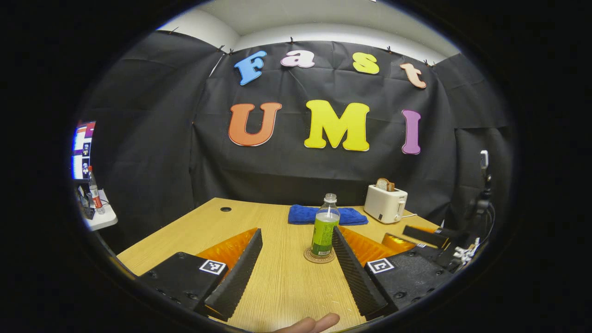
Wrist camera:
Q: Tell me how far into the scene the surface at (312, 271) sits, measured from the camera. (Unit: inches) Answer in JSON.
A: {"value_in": 9.5}
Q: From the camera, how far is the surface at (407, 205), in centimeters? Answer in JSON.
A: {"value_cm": 65.9}
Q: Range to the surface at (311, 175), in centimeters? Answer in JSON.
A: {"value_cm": 68.3}
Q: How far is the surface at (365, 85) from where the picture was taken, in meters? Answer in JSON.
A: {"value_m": 0.657}
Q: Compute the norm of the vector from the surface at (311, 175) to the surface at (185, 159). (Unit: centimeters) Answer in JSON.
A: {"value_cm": 69.5}
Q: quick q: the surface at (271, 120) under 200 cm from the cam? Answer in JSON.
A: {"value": true}
